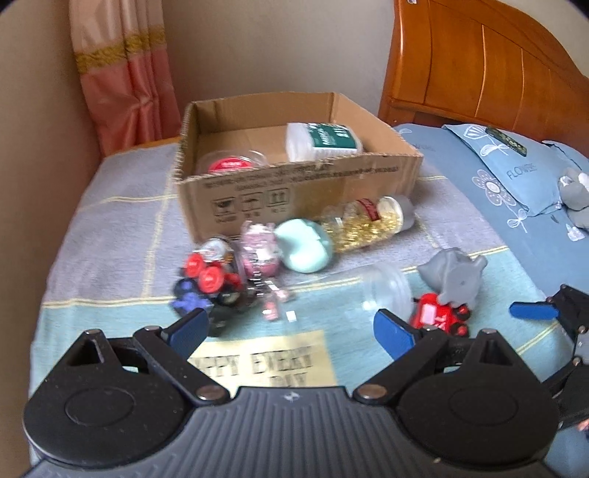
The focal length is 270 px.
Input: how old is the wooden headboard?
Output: can't tell from the photo
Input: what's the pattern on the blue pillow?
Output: white flowers and dragonfly-like shapes
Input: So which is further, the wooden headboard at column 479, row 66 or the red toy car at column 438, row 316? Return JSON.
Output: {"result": "wooden headboard"}
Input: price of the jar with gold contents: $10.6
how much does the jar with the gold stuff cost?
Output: $10.6
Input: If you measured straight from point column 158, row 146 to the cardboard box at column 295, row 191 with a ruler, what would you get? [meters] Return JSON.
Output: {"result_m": 0.298}
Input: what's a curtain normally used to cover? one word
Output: window
